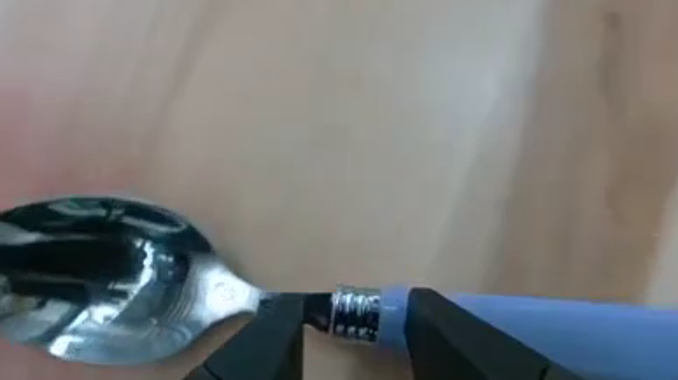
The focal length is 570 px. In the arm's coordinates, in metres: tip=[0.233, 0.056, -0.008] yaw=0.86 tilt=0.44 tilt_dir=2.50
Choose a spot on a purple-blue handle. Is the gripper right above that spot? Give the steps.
Purple-blue handle: pixel (572, 337)
Where the gripper would land: (364, 319)
Error right in the picture ≈ 0.039 m
Error up in the picture ≈ -0.003 m
Picture right, in the arm's axes = (cos(yaw), sin(yaw)) = (cos(0.86), sin(0.86)) = (0.652, 0.758)
Picture up, in the arm's axes = (-sin(yaw), cos(yaw)) = (-0.758, 0.652)
Move = error right × picture right + error up × picture up = 0.039 × (0.652, 0.758) + (-0.003) × (-0.758, 0.652) = (0.028, 0.028) m
Target = tip + move = (0.233, 0.056) + (0.028, 0.028) = (0.261, 0.084) m
Distance to move = √(0.028² + 0.028²) = 0.040 m
Lined up (within 0.02 m)? 0.040 ≥ 0.02, so no
